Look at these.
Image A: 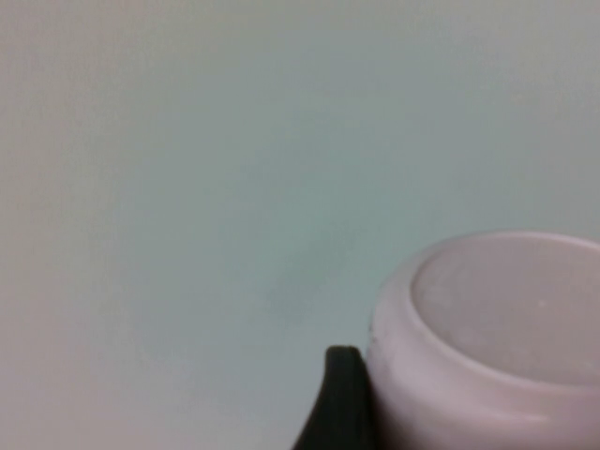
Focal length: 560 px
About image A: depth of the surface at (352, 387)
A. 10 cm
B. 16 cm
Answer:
A
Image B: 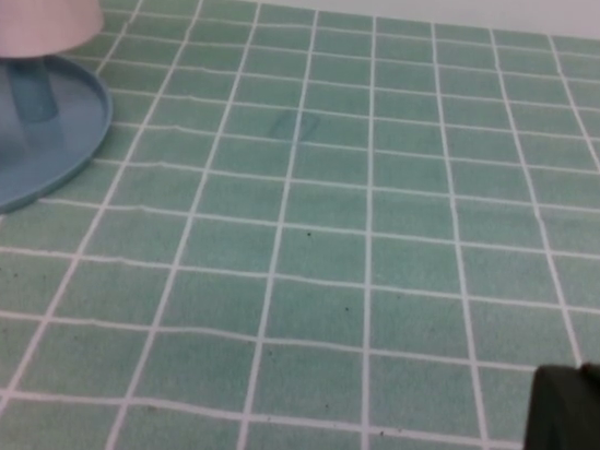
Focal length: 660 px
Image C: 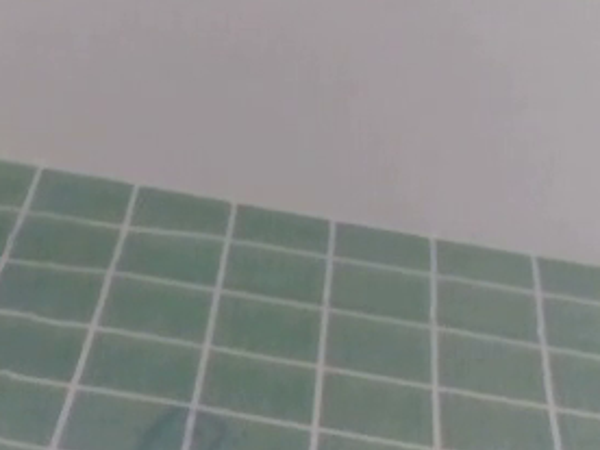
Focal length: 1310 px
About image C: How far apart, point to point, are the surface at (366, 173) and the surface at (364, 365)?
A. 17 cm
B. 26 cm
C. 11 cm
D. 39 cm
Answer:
C
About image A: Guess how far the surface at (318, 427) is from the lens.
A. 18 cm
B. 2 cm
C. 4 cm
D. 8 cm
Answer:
D
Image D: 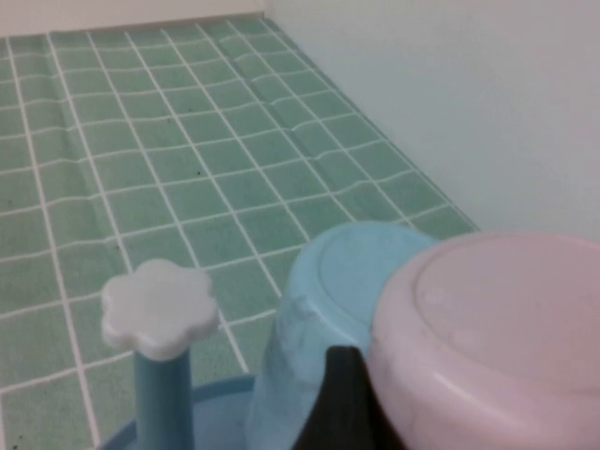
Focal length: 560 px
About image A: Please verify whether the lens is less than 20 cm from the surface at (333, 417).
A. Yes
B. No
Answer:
A
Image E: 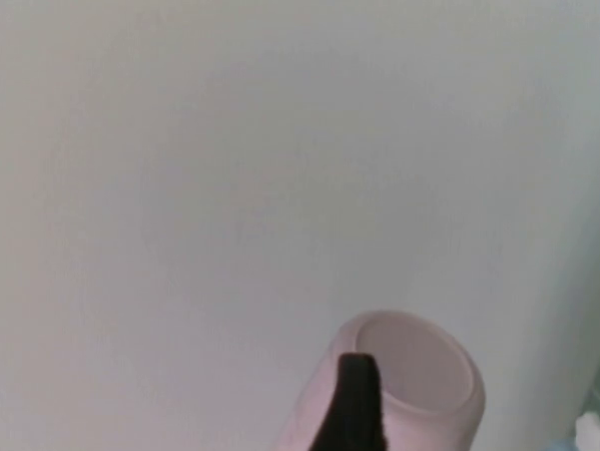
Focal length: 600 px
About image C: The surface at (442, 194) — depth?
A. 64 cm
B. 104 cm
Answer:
A
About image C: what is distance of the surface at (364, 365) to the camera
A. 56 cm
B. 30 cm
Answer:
A
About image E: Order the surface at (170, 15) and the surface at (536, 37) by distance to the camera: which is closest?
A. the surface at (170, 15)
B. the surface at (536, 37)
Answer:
A
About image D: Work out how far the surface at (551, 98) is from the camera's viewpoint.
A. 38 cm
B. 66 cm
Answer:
A
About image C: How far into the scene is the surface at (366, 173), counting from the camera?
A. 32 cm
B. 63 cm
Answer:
B
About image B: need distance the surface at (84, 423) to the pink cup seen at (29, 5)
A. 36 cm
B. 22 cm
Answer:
B
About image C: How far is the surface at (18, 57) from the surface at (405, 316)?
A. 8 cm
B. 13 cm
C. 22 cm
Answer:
C
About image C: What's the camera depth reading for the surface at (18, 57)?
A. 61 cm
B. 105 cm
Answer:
A
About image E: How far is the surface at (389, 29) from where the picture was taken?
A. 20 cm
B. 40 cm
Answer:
B
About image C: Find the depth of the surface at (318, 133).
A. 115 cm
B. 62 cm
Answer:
B
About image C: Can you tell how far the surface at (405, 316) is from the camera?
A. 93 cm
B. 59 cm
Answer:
B
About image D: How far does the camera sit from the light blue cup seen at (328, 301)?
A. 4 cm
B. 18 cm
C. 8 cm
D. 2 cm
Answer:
B
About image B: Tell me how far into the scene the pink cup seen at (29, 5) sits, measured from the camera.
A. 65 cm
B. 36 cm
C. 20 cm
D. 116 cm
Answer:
B
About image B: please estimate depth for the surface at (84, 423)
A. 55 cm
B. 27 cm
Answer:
B
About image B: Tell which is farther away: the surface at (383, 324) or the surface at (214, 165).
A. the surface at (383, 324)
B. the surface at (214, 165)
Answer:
B
